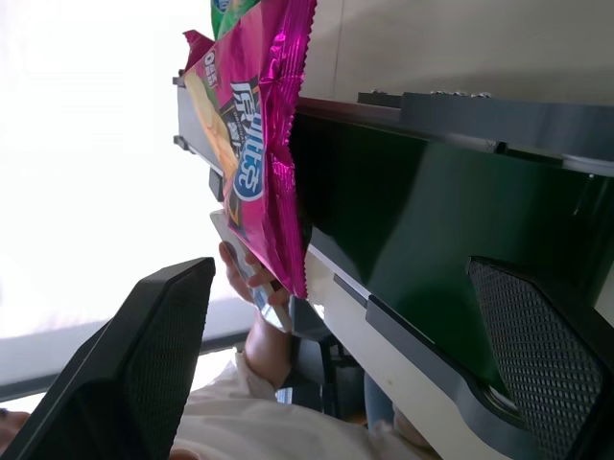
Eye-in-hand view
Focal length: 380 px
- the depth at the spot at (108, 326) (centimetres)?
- Somewhere near 6.6 cm.
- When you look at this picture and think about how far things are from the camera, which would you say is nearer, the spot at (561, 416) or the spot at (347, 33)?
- The spot at (561, 416).
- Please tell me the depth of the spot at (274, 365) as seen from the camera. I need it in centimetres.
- 79.0 cm from the camera.
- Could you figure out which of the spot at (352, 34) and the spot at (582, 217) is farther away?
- The spot at (352, 34) is further.
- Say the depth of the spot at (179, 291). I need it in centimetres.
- Its depth is about 8.0 cm.
